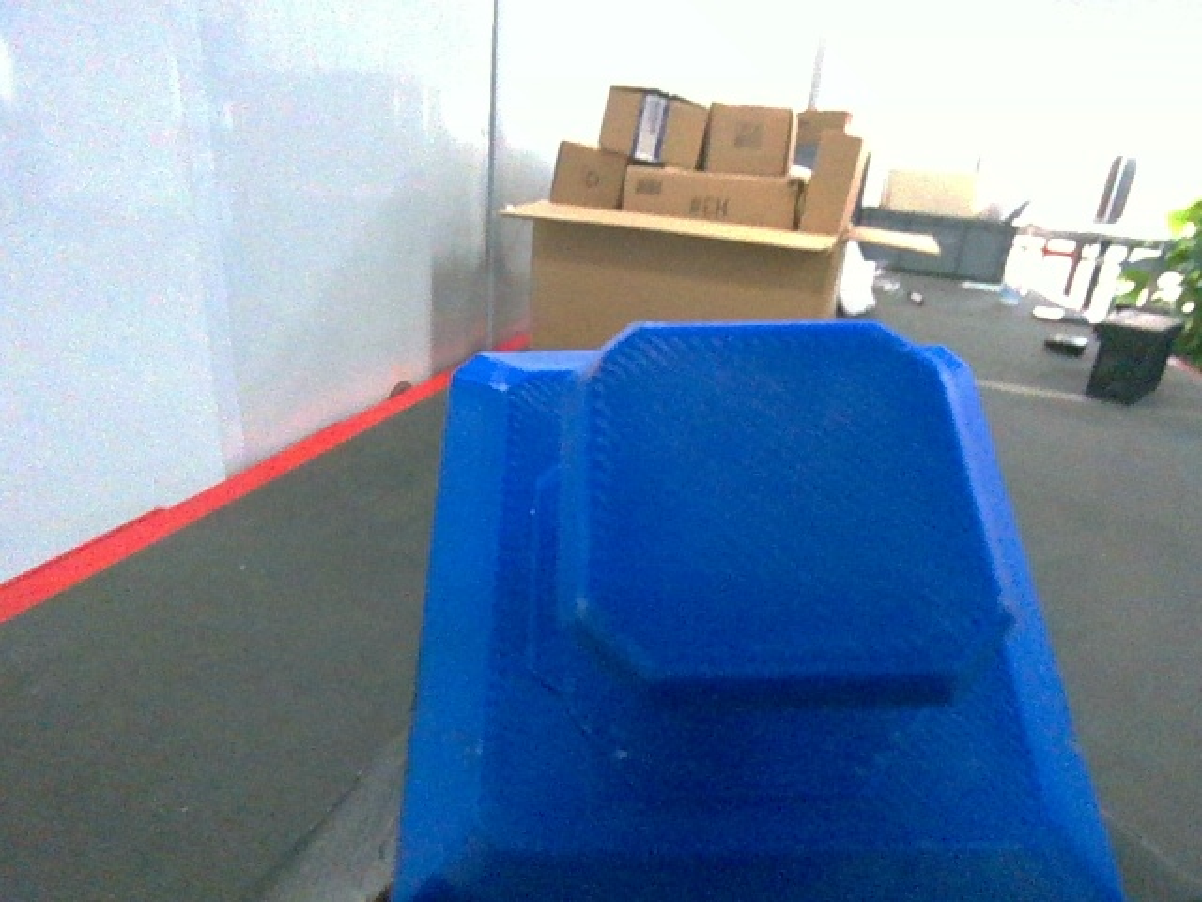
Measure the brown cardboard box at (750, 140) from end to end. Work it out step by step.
True size ≈ 13.1 cm
Endpoints: (707, 139), (794, 142)
Apparent size = sqrt((794 - 707)^2 + (142 - 139)^2) = 87 px
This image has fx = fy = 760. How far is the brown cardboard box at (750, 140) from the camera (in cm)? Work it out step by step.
Depth = focal length * true size / apparent size = 760 * 13.1 / 87 = 114.4 cm
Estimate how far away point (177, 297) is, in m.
0.692
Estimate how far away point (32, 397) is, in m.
0.586
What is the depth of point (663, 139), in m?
1.127
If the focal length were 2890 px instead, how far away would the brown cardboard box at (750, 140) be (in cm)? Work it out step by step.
Depth = focal length * true size / apparent size = 2890 * 13.1 / 87 = 435.2 cm
